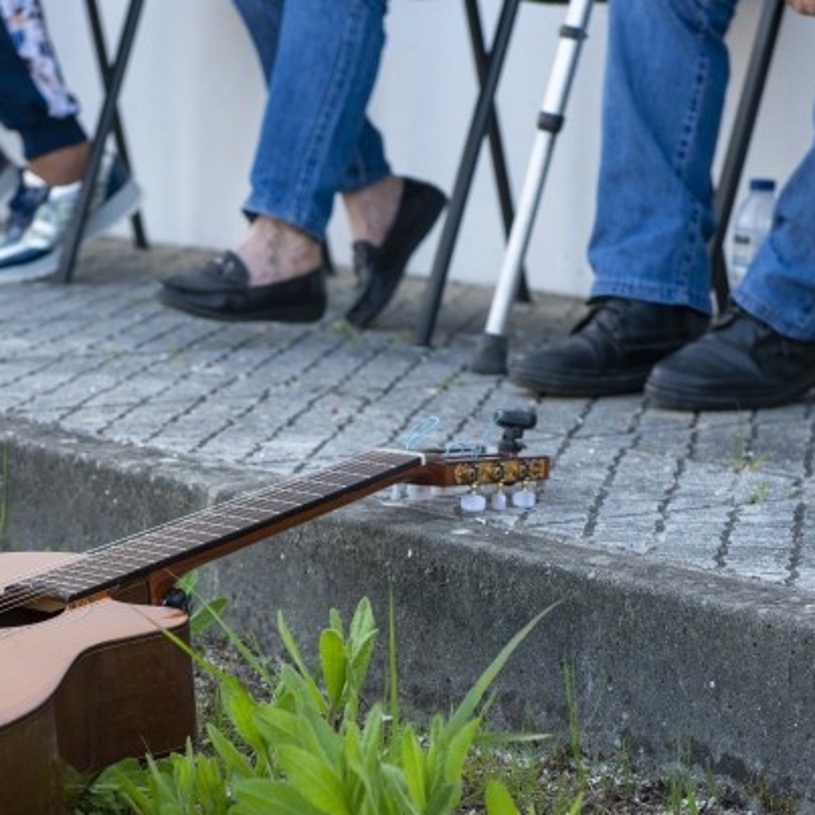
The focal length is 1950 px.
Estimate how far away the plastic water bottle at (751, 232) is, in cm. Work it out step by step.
Opposite edges: (776, 182), (729, 283)
Real size ≈ 18.3 cm
Size in pixels = √((776 − 729)² + (283 − 182)²) = 111 px
Depth = focal length × real size / size in pixels = 1950 × 18.3 / 111 = 321.5 cm
